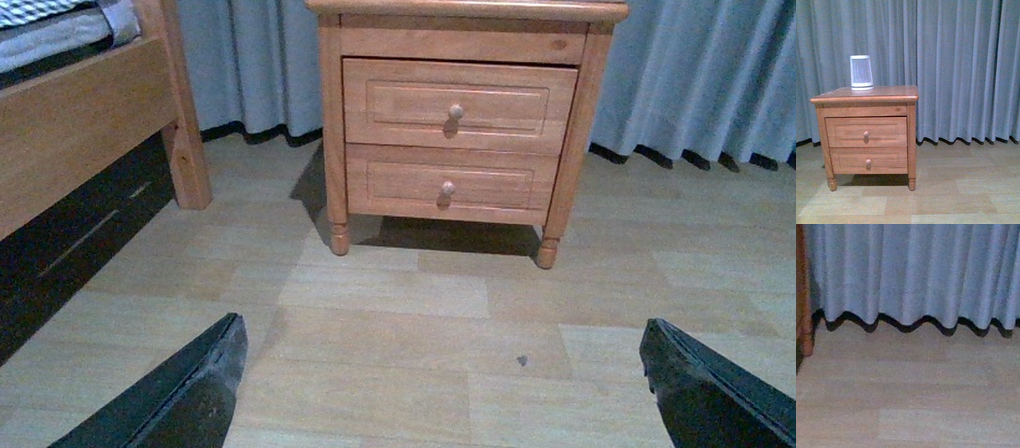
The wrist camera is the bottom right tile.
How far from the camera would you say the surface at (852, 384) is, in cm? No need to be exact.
117
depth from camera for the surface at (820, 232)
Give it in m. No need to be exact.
1.26
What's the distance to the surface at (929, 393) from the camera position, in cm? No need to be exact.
116
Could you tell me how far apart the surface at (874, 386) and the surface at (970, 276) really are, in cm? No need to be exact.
45
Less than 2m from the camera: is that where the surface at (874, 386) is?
Yes.
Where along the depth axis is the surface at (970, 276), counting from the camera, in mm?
1352
